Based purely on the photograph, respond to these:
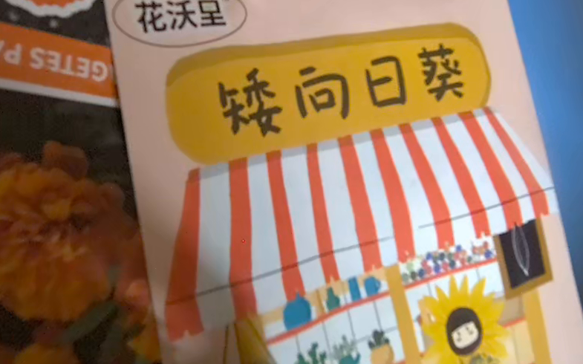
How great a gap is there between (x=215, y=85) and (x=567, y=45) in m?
0.169

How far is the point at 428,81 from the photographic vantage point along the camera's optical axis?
0.433ft

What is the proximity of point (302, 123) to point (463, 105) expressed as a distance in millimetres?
49

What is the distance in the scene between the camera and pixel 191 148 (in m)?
0.102

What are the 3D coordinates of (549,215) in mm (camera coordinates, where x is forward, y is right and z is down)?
(146, 70, 7)

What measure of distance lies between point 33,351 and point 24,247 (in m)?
0.016

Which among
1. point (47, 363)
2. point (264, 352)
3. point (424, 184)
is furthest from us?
point (424, 184)

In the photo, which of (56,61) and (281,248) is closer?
(56,61)

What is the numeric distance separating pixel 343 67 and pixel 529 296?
0.245ft

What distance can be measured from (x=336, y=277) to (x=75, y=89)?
6.7cm

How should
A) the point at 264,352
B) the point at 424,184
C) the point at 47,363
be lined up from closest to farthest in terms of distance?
1. the point at 47,363
2. the point at 264,352
3. the point at 424,184

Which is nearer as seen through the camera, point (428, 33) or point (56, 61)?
point (56, 61)

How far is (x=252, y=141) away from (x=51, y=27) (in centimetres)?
4.6

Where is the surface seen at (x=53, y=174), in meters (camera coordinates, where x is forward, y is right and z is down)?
(0.087, -0.043, -0.002)

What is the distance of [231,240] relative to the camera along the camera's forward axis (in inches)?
4.13

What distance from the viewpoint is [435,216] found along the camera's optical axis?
0.427ft

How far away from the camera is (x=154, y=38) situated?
9.9 centimetres

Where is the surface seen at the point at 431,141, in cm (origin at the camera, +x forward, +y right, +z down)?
(13.1, 3.5, -1.0)

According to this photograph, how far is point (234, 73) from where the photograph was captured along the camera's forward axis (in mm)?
108

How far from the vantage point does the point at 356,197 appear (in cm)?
12.0

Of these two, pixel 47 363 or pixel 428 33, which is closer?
pixel 47 363

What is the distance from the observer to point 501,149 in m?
0.141

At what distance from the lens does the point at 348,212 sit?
0.390ft
